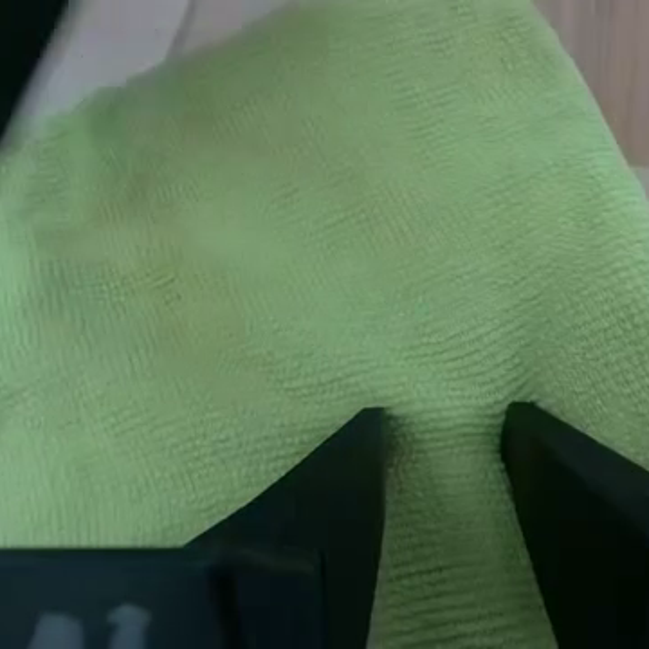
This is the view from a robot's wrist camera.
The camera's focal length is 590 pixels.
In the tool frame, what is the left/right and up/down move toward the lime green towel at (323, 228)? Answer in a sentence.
Shift 25 mm to the left and 33 mm up.

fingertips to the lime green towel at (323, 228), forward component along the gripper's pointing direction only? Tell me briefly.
Approximately 30 mm.

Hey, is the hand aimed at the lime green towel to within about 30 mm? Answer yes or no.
No

